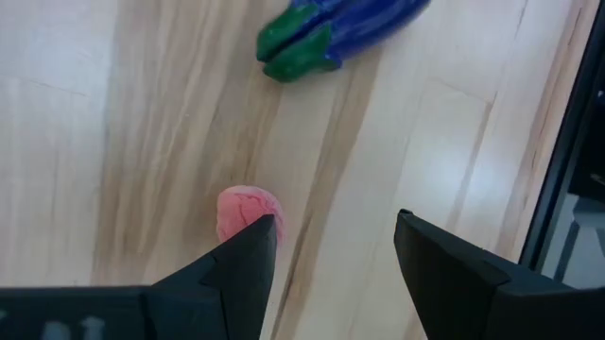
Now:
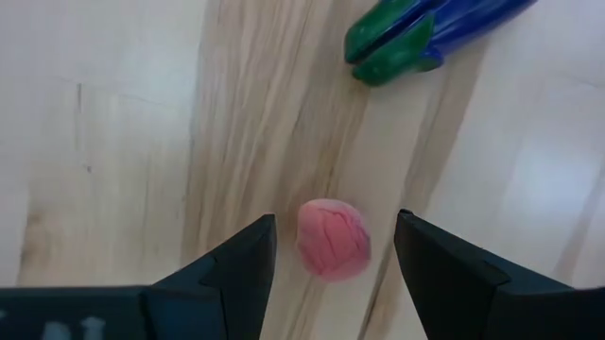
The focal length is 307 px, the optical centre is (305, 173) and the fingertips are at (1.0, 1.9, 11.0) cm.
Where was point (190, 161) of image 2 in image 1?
[105, 151]
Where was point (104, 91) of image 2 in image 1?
[9, 75]
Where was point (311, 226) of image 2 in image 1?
[230, 211]
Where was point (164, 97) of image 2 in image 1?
[75, 85]
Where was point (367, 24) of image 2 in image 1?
[275, 27]
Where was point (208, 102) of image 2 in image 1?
[124, 92]
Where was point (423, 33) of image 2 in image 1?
[322, 39]
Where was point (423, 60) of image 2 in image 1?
[324, 62]
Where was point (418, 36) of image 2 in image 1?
[319, 41]
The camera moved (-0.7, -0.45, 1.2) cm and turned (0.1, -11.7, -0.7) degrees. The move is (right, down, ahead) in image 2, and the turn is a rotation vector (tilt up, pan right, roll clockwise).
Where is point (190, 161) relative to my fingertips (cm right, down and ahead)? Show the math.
Match in image 1: (105, 151)
Lens distortion: small
Corrected for the turn = (105, 151) rotated by (-0.1, 11.7, 0.7) degrees = (185, 152)
Shift in y = 152 - 161 = -9 px, too small to triangulate
Depth ≈ 11.3 cm
Right of the camera = (x - centre x) · depth / focal length = (190 - 305) · 11.3 / 307 = -4.2 cm
Down from the camera = (y - centre y) · depth / focal length = (161 - 173) · 11.3 / 307 = -0.4 cm
From the fingertips = (right, down, depth) - fingertips = (-4.2, -0.4, 11.3) - (1.0, 1.9, 11.0) = (-5.2, -2.3, 0.3) cm
Between the fingers? no
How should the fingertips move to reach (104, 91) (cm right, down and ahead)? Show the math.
Match in image 1: (9, 75)
Lens distortion: small
Corrected for the turn = (9, 75) rotated by (-0.1, 11.7, 0.7) degrees = (112, 87)
Shift in x = 112 - 104 = 8 px, too small to triangulate
Depth ≈ 10.6 cm
Right of the camera = (x - centre x) · depth / focal length = (104 - 305) · 10.6 / 307 = -6.9 cm
Down from the camera = (y - centre y) · depth / focal length = (91 - 173) · 10.6 / 307 = -2.8 cm
From the fingertips = (right, down, depth) - fingertips = (-6.9, -2.8, 10.6) - (1.0, 1.9, 11.0) = (-7.9, -4.7, -0.4) cm
Between the fingers? no
